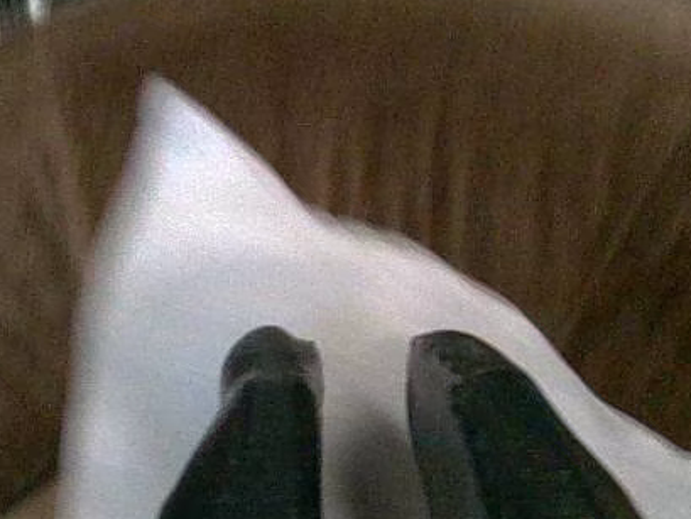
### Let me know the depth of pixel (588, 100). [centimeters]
~40.6 cm

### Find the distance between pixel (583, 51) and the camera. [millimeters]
~412 mm

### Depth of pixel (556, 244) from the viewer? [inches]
~16.1 in

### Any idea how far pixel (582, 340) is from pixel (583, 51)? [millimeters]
~169 mm

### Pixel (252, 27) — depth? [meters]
~0.462 m

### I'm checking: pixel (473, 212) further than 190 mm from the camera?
yep

